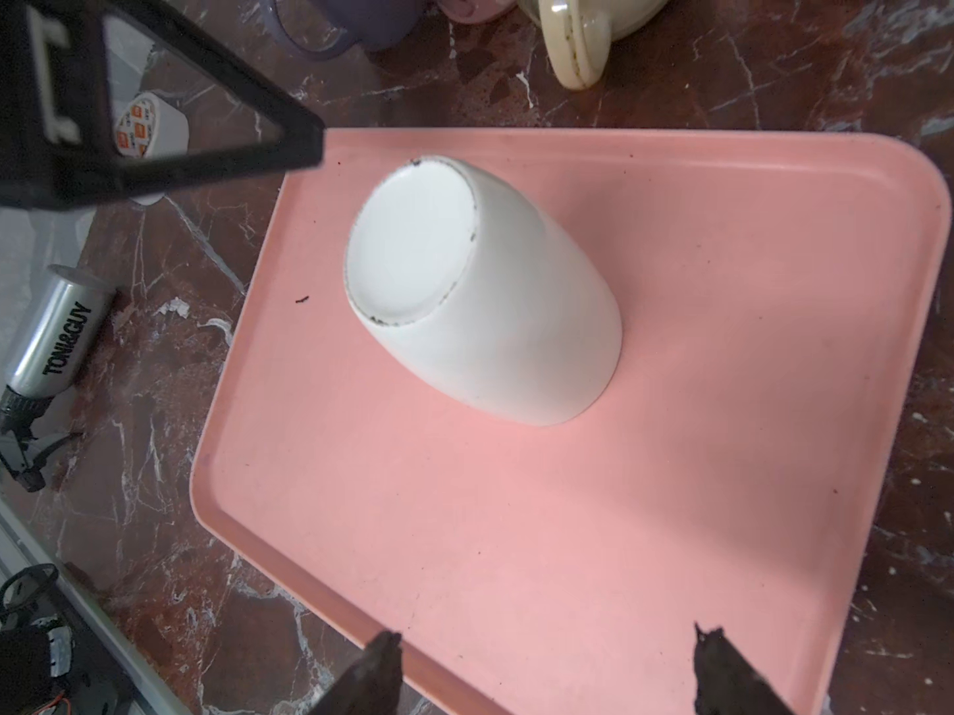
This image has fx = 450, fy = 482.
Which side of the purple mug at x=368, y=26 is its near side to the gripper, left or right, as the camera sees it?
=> right
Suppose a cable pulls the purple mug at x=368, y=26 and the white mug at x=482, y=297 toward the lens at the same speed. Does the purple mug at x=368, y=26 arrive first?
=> no
